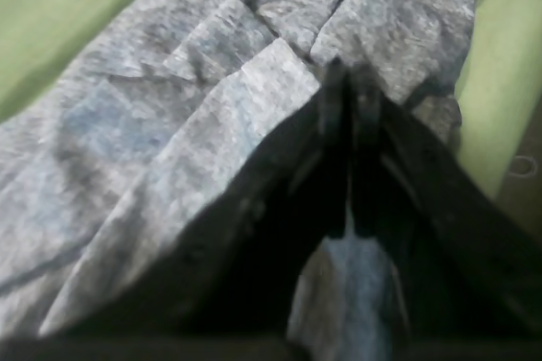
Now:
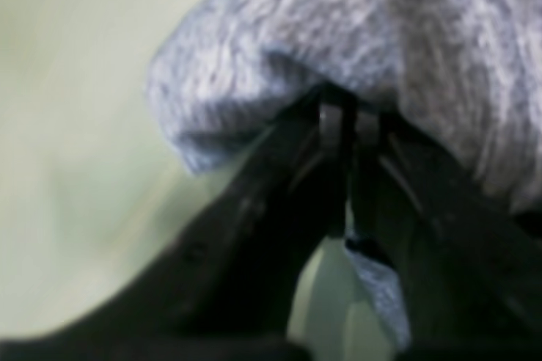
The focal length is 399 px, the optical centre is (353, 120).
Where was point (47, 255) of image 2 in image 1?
out of view
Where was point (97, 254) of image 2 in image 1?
out of view
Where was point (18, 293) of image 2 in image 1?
out of view
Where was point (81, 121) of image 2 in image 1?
out of view
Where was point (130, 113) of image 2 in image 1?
out of view
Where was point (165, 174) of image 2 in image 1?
out of view
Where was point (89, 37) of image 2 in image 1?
out of view
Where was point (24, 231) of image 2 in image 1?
out of view
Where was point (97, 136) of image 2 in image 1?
out of view
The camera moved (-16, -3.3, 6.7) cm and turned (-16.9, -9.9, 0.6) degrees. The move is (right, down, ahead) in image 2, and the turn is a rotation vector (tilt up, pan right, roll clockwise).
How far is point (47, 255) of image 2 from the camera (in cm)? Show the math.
Match in image 1: out of view, so can't triangulate
Estimated depth ≈ 13.2 cm
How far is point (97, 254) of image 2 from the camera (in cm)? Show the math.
Match in image 1: out of view, so can't triangulate
Estimated depth ≈ 13.2 cm
